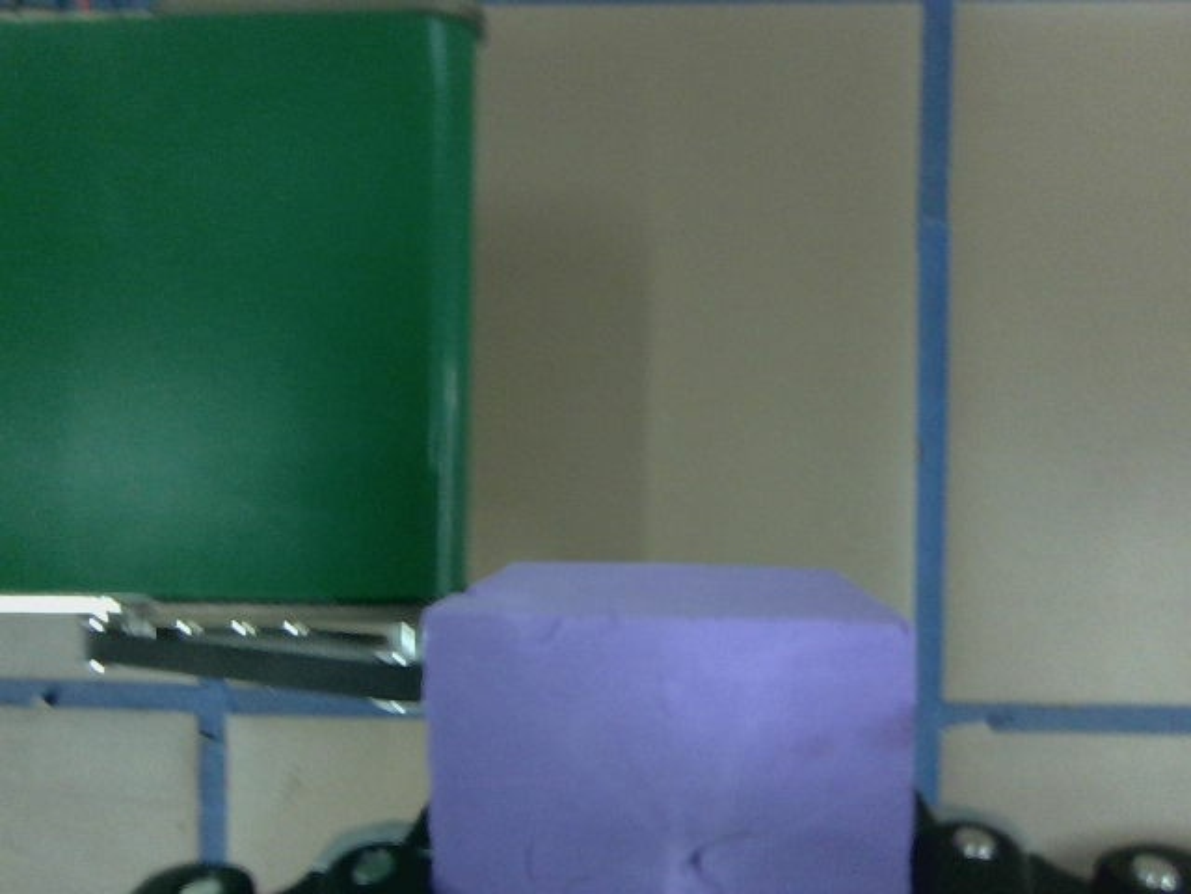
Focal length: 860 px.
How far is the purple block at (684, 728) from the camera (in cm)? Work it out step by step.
True size ~ 6.0 cm
Edges: (428, 728), (912, 728)
Apparent size = 912 - 428 = 484 px
Distance = focal length * true size / apparent size = 860 * 6.0 / 484 = 10.7 cm
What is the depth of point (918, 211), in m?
0.278
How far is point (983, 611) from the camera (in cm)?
28.5
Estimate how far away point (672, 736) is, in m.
0.108
